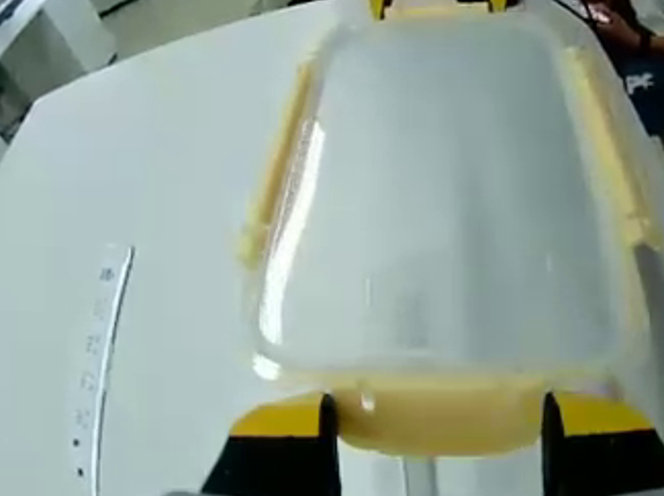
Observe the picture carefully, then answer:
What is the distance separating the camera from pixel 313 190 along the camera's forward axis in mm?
183

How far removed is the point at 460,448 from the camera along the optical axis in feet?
0.364

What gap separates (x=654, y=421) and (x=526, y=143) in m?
0.234

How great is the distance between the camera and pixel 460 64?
0.674ft

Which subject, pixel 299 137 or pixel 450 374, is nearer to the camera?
pixel 450 374

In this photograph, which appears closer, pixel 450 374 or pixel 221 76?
pixel 450 374

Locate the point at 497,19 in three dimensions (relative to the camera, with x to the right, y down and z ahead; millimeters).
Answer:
(90, -131, 208)

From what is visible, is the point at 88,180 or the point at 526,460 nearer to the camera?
the point at 526,460

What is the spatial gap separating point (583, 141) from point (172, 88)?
24.92 inches

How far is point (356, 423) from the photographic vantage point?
0.383 ft

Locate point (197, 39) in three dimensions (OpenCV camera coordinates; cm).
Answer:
(-26.4, -36.1, 69.3)

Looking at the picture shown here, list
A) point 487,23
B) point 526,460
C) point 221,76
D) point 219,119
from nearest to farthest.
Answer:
point 487,23 < point 526,460 < point 219,119 < point 221,76

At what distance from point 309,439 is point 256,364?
0.914 feet

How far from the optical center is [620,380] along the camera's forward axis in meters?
0.253

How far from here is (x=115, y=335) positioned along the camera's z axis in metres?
0.424

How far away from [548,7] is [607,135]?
467 millimetres

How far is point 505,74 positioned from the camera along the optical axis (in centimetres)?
19.4

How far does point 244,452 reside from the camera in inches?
3.38

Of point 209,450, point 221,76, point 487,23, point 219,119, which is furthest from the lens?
point 221,76

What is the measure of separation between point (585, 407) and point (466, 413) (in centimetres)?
3.4

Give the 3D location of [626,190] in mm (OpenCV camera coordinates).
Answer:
(106, -19, 129)

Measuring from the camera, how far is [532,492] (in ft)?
0.791

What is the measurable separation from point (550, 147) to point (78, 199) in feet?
2.075
